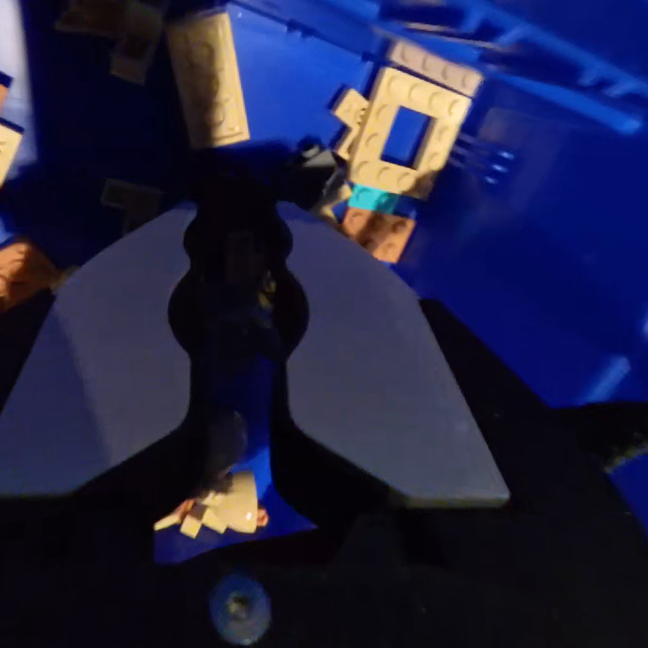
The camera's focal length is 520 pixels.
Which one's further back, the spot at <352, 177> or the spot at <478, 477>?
the spot at <352, 177>
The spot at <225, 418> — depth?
193 millimeters
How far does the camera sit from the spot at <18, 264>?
130 millimeters
